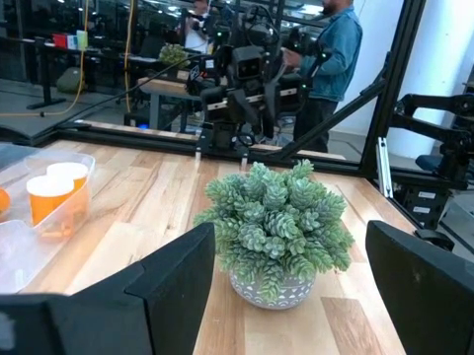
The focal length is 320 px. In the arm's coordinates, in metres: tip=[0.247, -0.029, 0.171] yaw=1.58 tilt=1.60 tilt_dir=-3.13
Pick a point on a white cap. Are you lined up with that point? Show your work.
White cap: at (72, 171)
Going straight down, the gripper lands: below the image
Offset right in the image ~ -0.235 m
Offset up in the image ~ 0.279 m
Image right, in the arm's axes = (cos(yaw), sin(yaw)) = (cos(1.58), sin(1.58)) = (-0.009, 1.000)
Image up, in the arm's axes = (-sin(yaw), cos(yaw)) = (-1.000, -0.009)
Move = offset right * image right + offset up * image up = -0.235 * (-0.009, 1.000) + 0.279 * (-1.000, -0.009) = (-0.277, -0.238) m
Goal = tip + move = (0.247, -0.029) + (-0.277, -0.238) = (-0.030, -0.267) m
Length of the move = sqrt((-0.277)**2 + (-0.238)**2) = 0.365 m
Lined up (within 0.02 m)? 0.365 >= 0.02, so no
